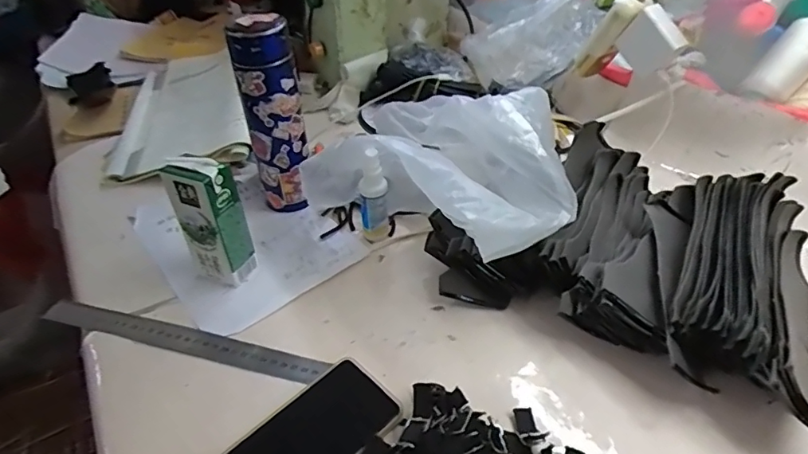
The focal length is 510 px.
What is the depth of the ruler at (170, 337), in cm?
48.8
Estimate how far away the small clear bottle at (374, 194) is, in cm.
55.8
